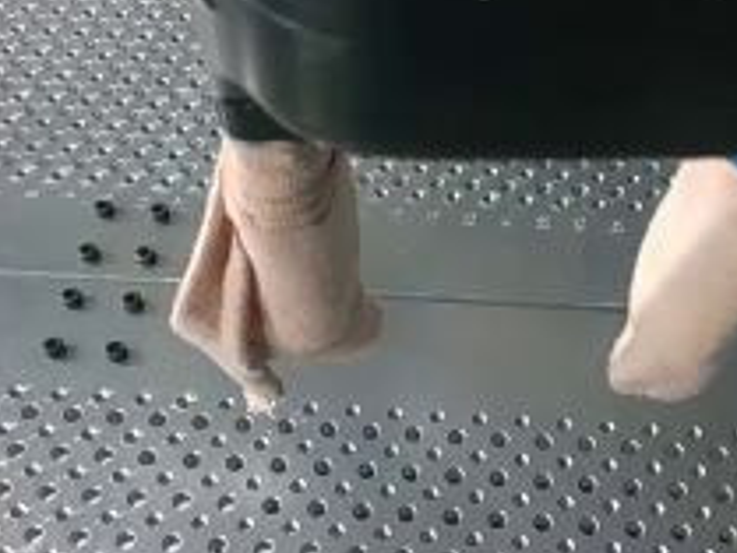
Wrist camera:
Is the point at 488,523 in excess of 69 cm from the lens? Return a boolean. false
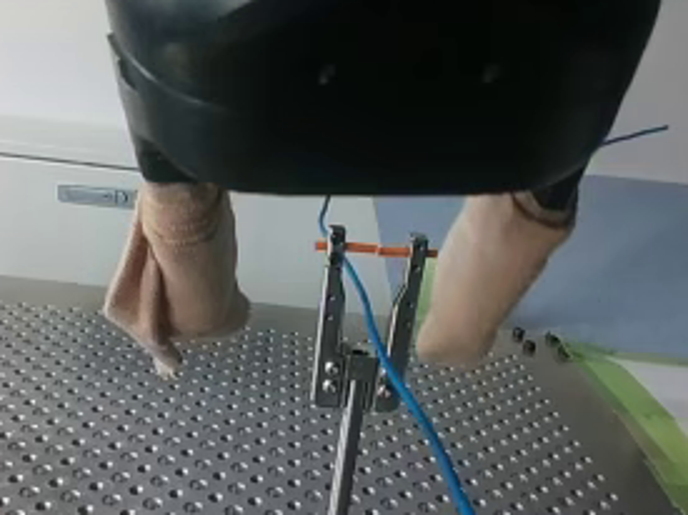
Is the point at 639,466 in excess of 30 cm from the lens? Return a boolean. true
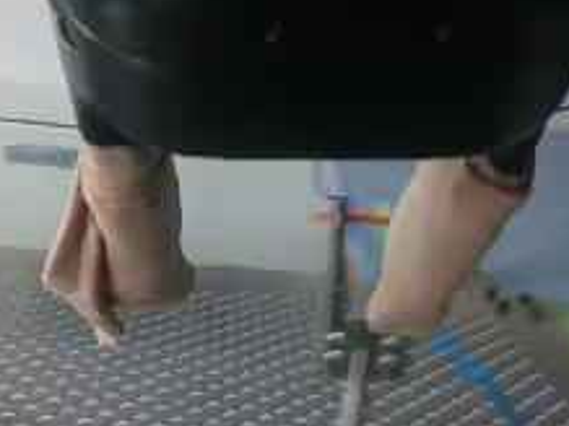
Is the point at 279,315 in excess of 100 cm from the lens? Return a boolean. false
